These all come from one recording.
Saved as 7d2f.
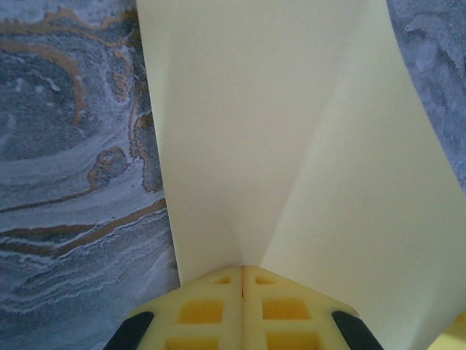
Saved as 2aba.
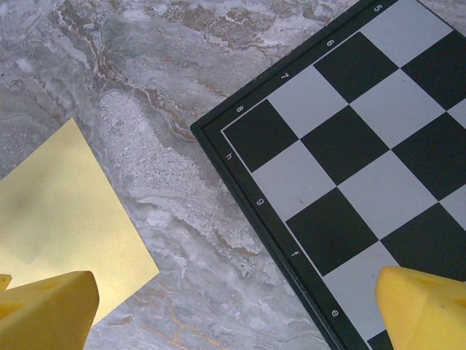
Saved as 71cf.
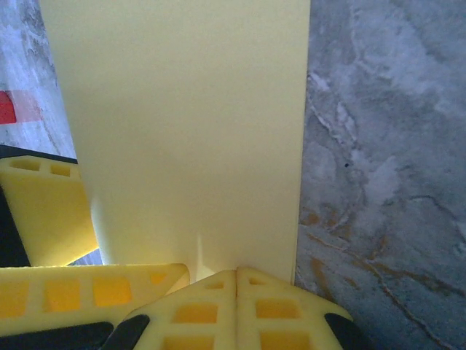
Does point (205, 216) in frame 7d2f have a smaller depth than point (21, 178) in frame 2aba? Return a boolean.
True
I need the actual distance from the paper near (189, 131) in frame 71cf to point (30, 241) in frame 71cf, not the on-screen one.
~0.091 m.
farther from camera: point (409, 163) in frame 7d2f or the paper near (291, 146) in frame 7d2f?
Point (409, 163) in frame 7d2f.
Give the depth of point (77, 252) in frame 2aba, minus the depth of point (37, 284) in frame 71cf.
0.200 m.
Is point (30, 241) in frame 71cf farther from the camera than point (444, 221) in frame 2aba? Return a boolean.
False
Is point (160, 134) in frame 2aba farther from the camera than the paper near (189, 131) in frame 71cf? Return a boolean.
True
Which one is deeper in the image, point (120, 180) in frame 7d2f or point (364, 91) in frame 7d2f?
Point (364, 91) in frame 7d2f.
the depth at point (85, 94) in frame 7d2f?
~0.058 m.
